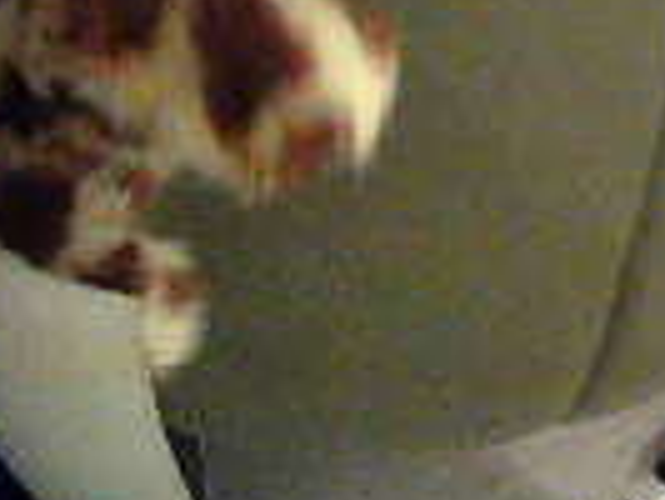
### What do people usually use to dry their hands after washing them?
A towel

### Is the point at (x=517, y=102) nearer to the point the photo was taken from than the spot at (x=637, y=377)? Yes or no?
yes

### Given the spot at (x=647, y=142) and the spot at (x=602, y=52), return the one closer to the camera.
the spot at (x=602, y=52)

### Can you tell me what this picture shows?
It's a blurry close-up of something cream-coloured with reddish-brown patches at the upper left, over a plain olive-grey surface, with pale shapes along the bottom.

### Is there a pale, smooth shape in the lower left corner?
Yes, a pale, smooth shape fills much of that corner.

### I need to know which is nearer the camera, the spot at (x=437, y=112) or the spot at (x=292, y=307).
the spot at (x=437, y=112)

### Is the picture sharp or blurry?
The picture is blurry, with soft, smeared edges.

### How far from the spot at (x=457, y=257) is the point at (x=517, y=102) (centimeters)?
about 10.7 cm

